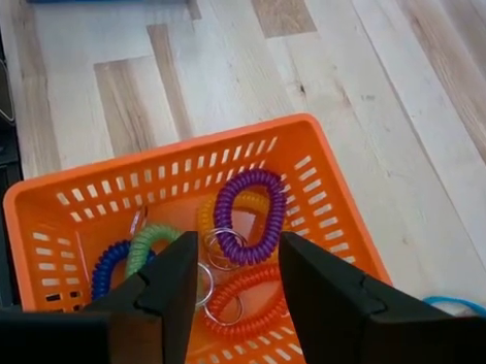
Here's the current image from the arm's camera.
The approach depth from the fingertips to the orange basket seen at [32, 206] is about 0.040m.
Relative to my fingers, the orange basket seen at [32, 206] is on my left.
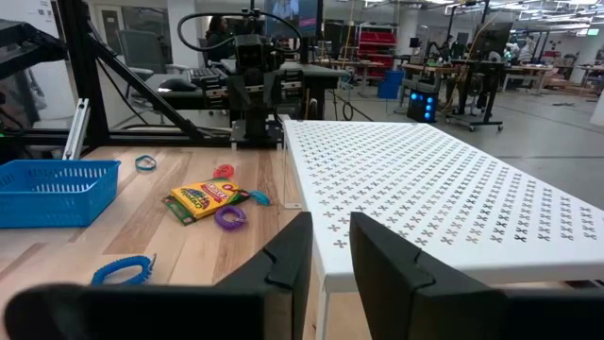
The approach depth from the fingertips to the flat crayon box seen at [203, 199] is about 0.318m.
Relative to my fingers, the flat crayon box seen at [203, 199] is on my left.
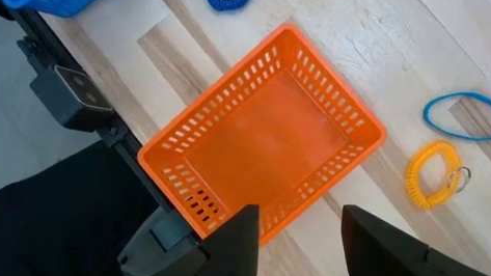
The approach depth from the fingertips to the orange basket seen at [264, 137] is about 0.195m.
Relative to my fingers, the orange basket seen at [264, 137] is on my left.
